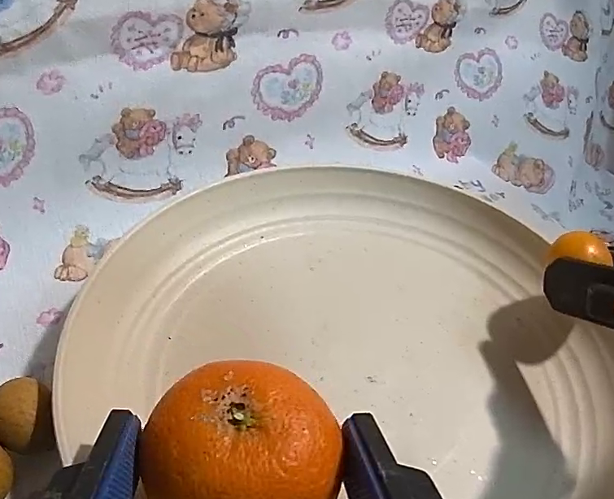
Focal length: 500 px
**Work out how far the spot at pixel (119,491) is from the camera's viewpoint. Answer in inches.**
~3.4 in

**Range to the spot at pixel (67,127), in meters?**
~0.178 m

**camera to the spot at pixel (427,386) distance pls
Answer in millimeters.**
~161 mm

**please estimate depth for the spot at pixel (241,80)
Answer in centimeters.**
~20.9 cm

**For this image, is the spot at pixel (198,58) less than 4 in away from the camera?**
nope

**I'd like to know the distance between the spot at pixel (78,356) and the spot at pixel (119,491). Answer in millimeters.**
~55 mm

